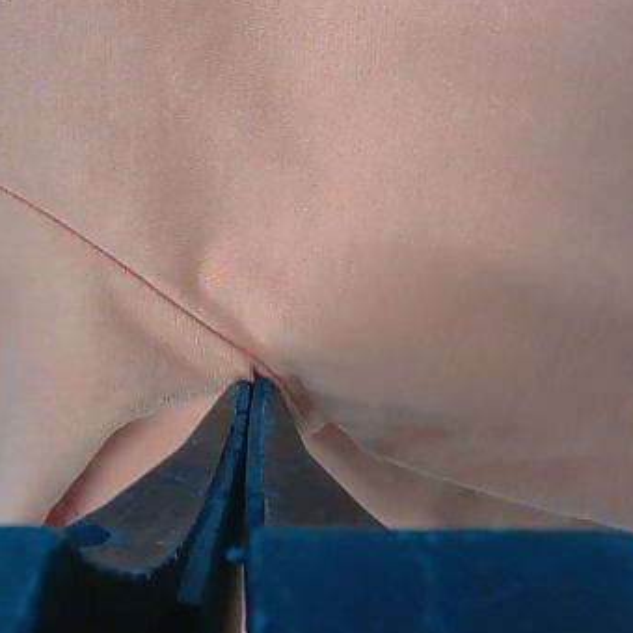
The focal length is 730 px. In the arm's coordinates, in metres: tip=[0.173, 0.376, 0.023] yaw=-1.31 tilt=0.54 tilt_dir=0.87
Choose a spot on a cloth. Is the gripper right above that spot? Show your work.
Cloth: at (477, 159)
Where the gripper would land: (256, 401)
Gap right in the picture ≈ 0.039 m
Gap up in the picture ≈ 0.053 m
Picture right, in the arm's axes = (cos(yaw), sin(yaw)) = (cos(-1.31), sin(-1.31)) = (0.258, -0.966)
Picture up, in the arm's axes = (-sin(yaw), cos(yaw)) = (0.966, 0.258)
Move = gap right × picture right + gap up × picture up = 0.039 × (0.258, -0.966) + 0.053 × (0.966, 0.258) = (0.061, -0.024) m
Goal = tip + move = (0.173, 0.376) + (0.061, -0.024) = (0.234, 0.352) m
Distance to move = √(0.061² + (-0.024)²) = 0.066 m
Lined up (within 0.02 m)? 0.066 ≥ 0.02, so no
